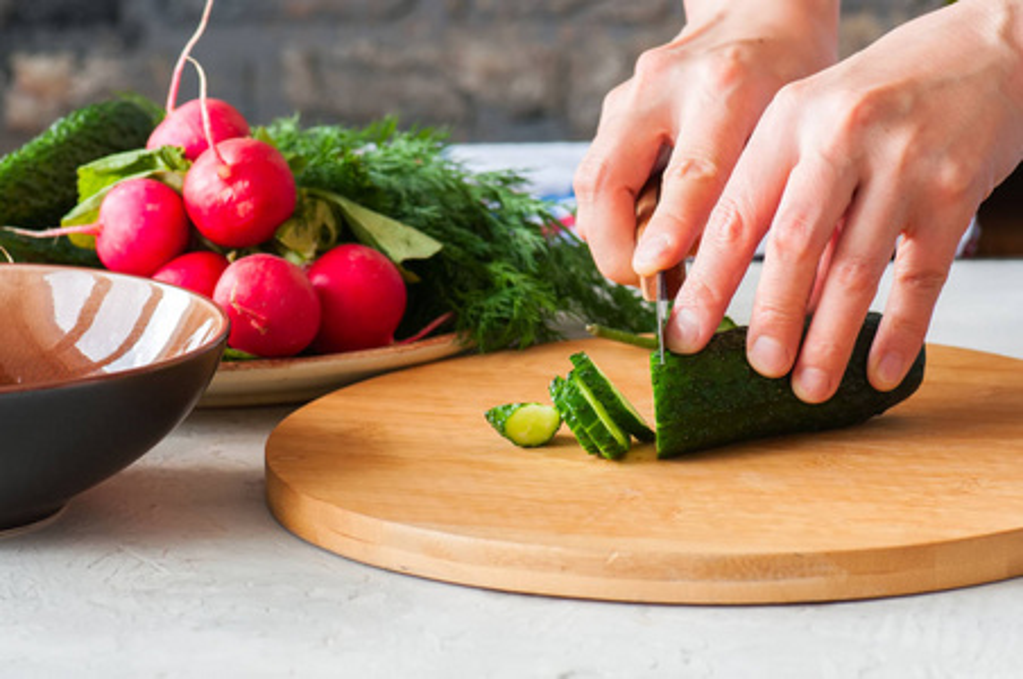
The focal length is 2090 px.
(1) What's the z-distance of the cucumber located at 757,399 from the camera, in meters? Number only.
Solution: 0.869
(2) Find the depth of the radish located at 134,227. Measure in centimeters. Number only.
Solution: 98.4
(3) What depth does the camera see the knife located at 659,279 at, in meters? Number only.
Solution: 0.888
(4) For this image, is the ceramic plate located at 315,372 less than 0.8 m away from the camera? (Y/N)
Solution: N
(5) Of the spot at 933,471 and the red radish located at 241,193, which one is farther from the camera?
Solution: red radish located at 241,193
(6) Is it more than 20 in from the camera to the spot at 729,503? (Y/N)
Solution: Y
